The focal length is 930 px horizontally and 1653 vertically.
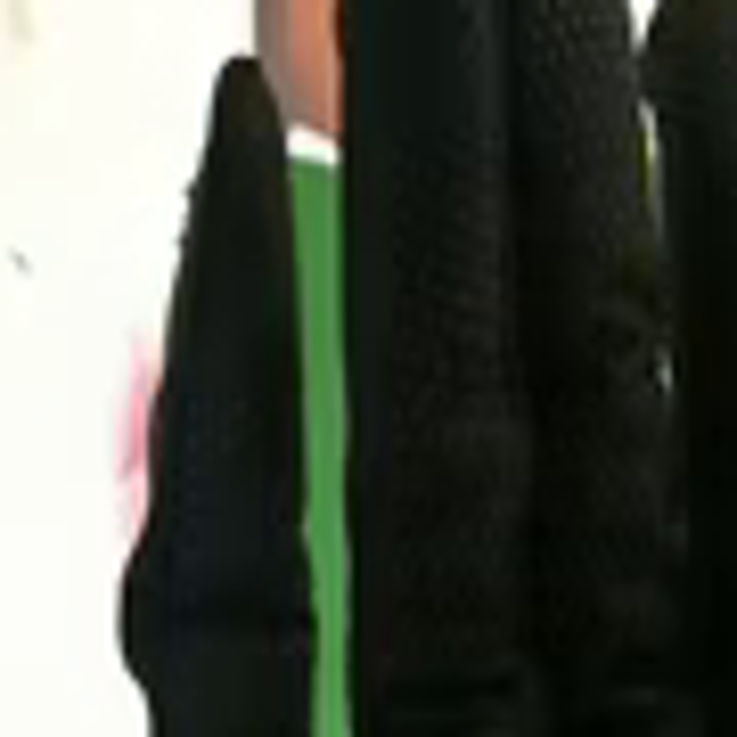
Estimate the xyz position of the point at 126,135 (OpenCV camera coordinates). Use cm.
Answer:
(-7.7, -4.2, 32.8)

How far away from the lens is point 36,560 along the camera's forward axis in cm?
27.6

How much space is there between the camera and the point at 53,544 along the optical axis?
11.23 inches

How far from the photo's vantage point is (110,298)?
319 millimetres

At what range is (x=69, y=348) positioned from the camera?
0.292m

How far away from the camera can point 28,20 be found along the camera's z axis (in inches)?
10.46

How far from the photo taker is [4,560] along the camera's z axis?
0.855 feet

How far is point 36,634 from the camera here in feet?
0.911

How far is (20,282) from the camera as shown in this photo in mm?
265

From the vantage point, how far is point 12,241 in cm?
26.0
